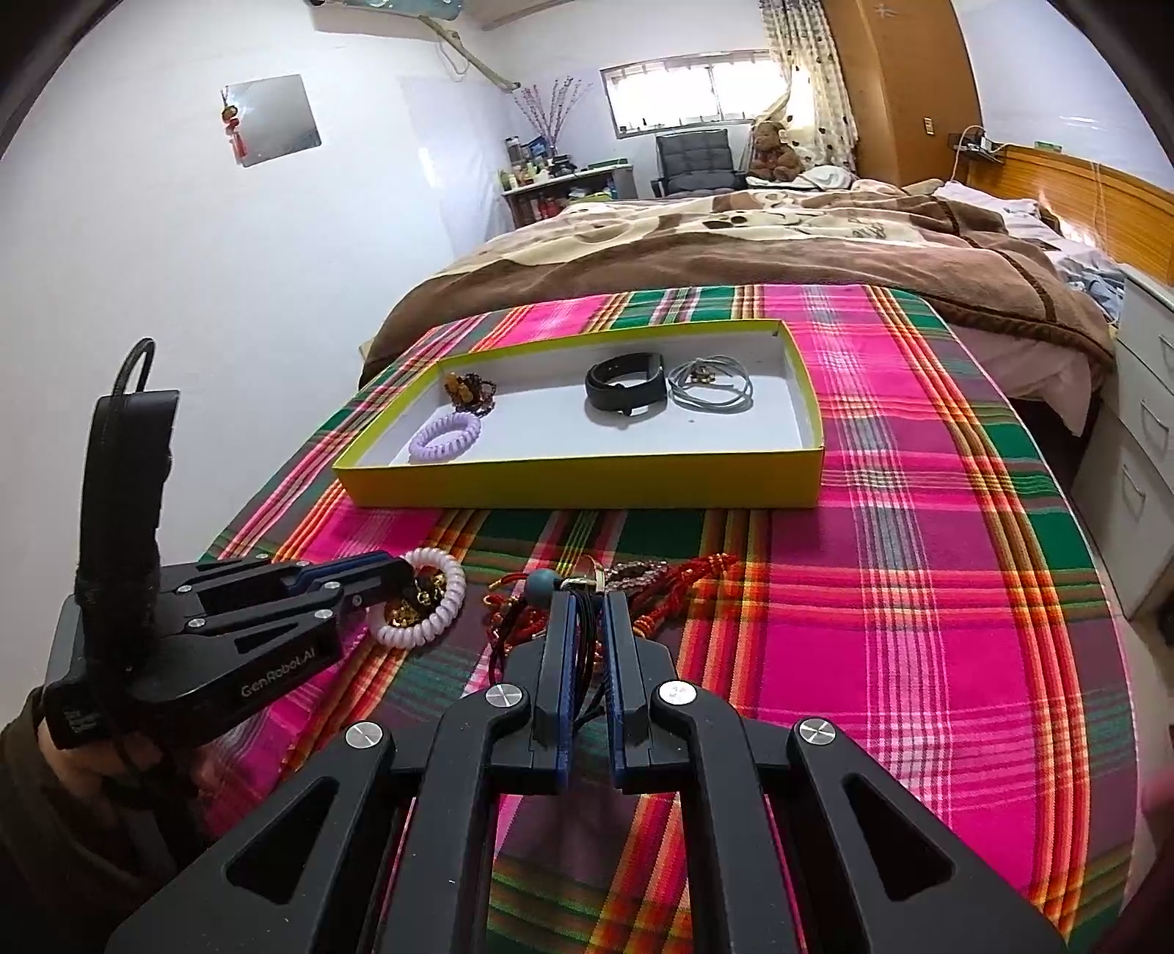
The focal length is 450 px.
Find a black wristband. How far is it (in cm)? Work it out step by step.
Position in the image: (605, 395)
Endpoints: (587, 391), (664, 377)
Size in pixels = √((664 - 587)² + (391 - 377)²) = 78 px
Physical size ≈ 5.0 cm
Depth = focal length × physical size / size in pixels = 450 × 5.0 / 78 = 28.8 cm
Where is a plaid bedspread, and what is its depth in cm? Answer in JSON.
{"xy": [931, 610], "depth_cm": 13.3}
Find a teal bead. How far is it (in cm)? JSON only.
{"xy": [540, 588], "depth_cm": 13.6}
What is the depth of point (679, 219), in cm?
104.0
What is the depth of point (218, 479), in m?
1.091
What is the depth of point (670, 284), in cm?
73.9
